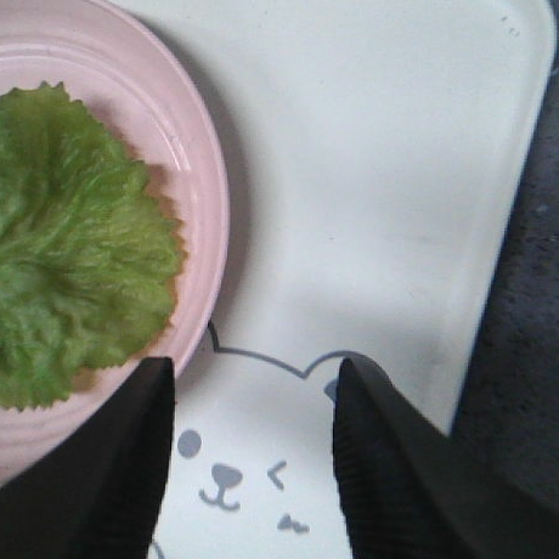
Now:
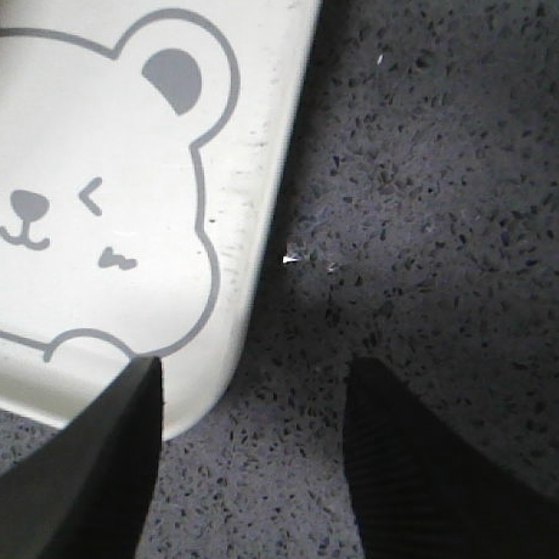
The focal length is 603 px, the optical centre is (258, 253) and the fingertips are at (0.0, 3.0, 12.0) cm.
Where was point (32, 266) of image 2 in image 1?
[223, 524]
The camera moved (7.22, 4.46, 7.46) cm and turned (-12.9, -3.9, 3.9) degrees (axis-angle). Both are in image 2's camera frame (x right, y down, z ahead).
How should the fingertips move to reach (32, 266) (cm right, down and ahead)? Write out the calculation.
Match in image 1: (223, 524)
Lens distortion: small
Without the rotation = (223, 524) rotated by (12.9, 3.9, -3.9) degrees = (278, 374)
Disparity in x = 278 - 32 = 246 px
Pixels from centre = 278 - 258 = 20 px
Depth = (focal length * move right - pixels from centre * move ahead) / disparity = (603 * 7.22 - 20 * 7.46) / 246 = (4353.66 - 149.2) / 246 = 4204.46 / 246 = 17.1 cm
Right of the camera = (x - centre x) * depth / focal length = (32 - 258) * 17.1 / 603 = -6.4 cm
Down from the camera = (y - centre y) * depth / focal length = (266 - 253) * 17.1 / 603 = 0.4 cm
Offset = (right, down, depth) - fingertips = (-6.4, 0.4, 17.1) - (0.0, 3.0, 12.0) = (-6.4, -2.6, 5.1) cm
Would the fingertips close on that exact spot? no
